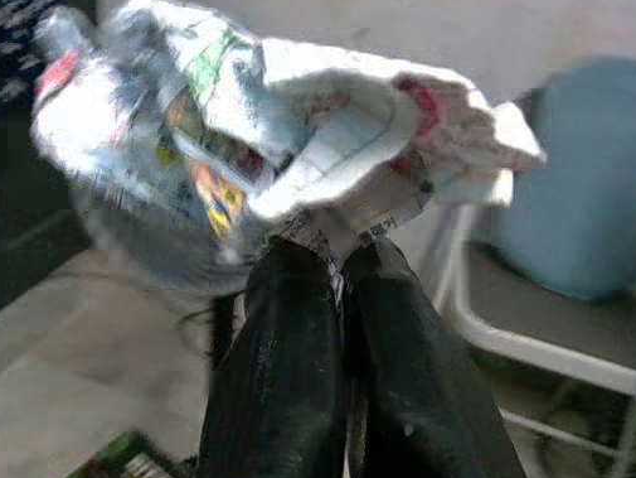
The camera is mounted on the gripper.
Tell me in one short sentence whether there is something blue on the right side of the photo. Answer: Yes, there is a blurry blue object on the right.
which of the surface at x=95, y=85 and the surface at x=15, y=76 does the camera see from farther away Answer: the surface at x=15, y=76
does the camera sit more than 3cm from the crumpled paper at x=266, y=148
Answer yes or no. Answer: yes
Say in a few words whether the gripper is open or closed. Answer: Nearly closed, pinching paper
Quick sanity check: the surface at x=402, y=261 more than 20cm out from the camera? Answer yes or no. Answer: no
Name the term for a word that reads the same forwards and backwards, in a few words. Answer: A palindrome
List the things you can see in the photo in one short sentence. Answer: I can see black gripper fingers, crumpled printed paper, what looks like a clear plastic bag or bin of litter, a blurry blue object and a pale metal frame.
